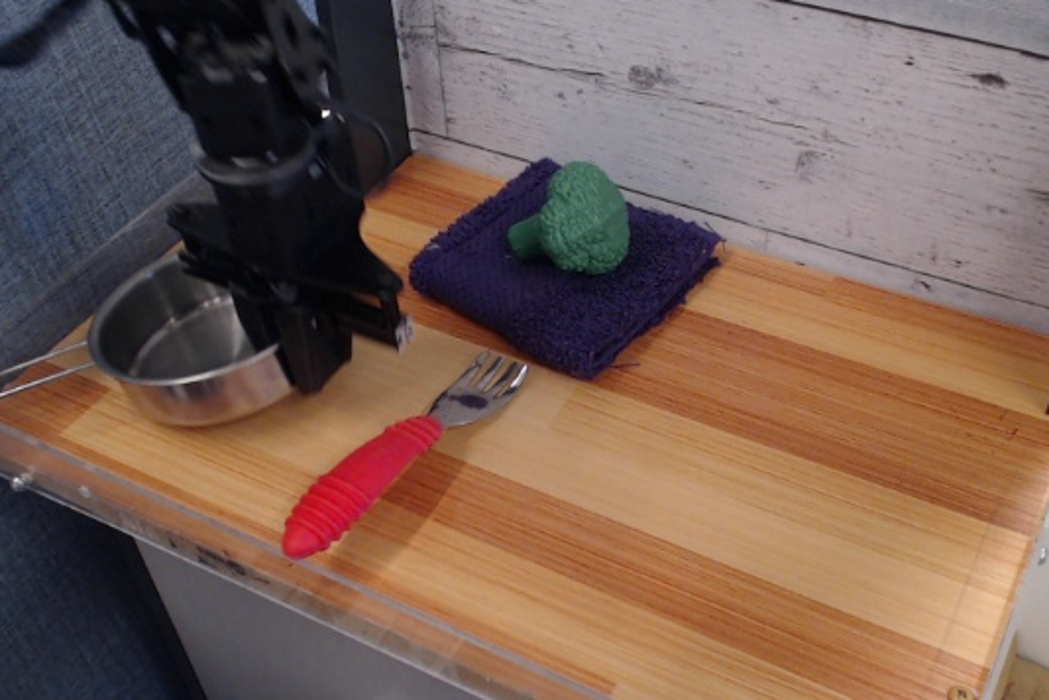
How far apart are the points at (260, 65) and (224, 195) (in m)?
0.056
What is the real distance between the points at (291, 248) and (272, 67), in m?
0.066
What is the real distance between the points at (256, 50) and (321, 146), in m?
0.044
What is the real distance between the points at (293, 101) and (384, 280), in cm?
6.9
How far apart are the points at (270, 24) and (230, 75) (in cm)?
2.4
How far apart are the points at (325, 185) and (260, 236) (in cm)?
3.0
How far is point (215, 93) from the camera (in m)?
0.379
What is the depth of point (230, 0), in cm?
33.8
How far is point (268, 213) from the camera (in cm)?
40.9
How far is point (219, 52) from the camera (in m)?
0.382
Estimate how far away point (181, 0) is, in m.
0.334
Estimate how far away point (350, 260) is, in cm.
43.2
